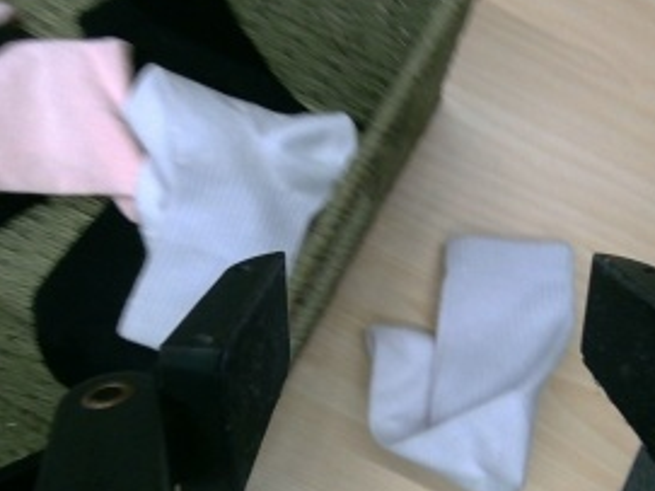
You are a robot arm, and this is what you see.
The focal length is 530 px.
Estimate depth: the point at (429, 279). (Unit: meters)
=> 0.278
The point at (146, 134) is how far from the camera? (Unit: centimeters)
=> 25.5
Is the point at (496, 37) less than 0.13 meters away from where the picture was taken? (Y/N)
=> N.
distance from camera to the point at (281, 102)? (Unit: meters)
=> 0.288
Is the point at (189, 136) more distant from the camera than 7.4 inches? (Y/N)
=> Y.
